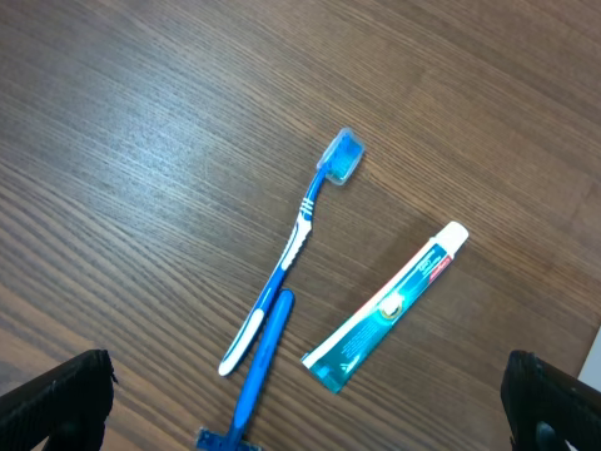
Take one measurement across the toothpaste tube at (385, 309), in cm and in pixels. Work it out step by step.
Actual span: about 14.3 cm
Edges: (318, 377), (465, 230)
Span in the image = sqrt((465 - 318)^2 + (377 - 230)^2) = 208 px
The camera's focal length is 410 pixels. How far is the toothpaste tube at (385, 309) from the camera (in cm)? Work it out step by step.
Distance from the camera = focal length * actual span / span in the image = 410 * 14.3 / 208 = 28.2 cm
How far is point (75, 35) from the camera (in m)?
0.281
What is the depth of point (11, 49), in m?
0.275
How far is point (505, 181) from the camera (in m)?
0.312
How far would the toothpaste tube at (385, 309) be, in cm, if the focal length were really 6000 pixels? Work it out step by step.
Distance from the camera = focal length * actual span / span in the image = 6000 * 14.3 / 208 = 412.5 cm
